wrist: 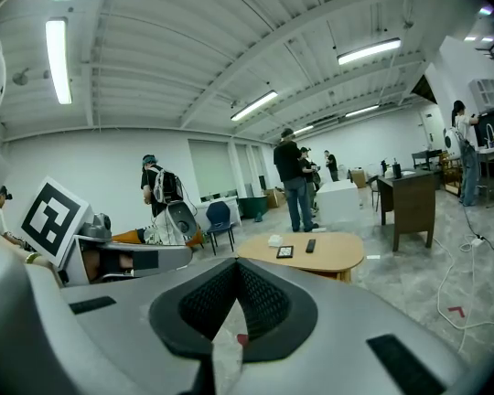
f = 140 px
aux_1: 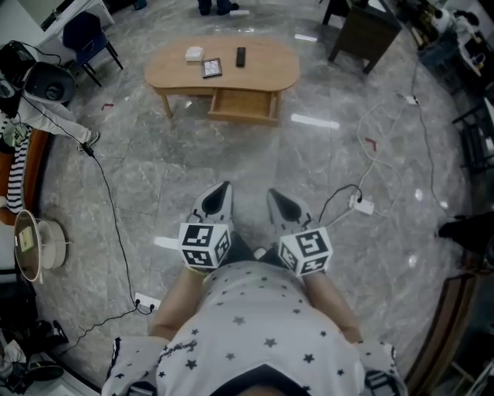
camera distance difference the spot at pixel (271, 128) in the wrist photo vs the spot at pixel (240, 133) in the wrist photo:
0.89 m
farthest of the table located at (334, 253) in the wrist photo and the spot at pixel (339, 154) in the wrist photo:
the spot at pixel (339, 154) in the wrist photo
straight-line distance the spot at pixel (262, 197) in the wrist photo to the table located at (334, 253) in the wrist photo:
3.51 m
